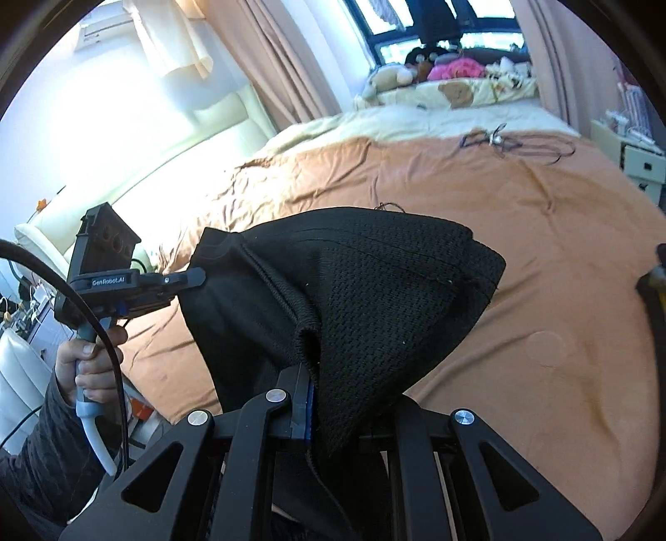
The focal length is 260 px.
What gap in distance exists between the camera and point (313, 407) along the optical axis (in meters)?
0.08

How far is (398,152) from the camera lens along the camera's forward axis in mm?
782

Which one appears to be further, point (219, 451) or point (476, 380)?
point (476, 380)

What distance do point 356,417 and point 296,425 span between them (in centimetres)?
1.9

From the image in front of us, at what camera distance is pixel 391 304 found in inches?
3.26

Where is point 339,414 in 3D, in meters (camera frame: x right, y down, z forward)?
(0.003, 0.041, 0.076)

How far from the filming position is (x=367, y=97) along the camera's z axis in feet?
4.46

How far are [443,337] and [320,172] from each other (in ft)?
3.08

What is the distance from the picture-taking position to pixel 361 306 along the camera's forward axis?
86 mm

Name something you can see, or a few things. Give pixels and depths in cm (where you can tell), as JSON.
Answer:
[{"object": "black garment", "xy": [375, 291], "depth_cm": 8.7}, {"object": "thin dark cord", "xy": [512, 144]}, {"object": "bed", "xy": [520, 258], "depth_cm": 31.1}]

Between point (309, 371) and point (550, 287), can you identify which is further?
point (550, 287)

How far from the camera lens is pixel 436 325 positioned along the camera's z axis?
7.7 cm

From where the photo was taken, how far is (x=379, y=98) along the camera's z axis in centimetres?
134.0

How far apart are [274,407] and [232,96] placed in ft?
6.70

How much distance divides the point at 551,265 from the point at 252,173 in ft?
4.07

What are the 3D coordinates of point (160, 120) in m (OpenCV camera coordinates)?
(-1.019, -0.987, 1.141)

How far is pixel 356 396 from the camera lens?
0.07 metres

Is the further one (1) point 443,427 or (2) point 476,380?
(2) point 476,380
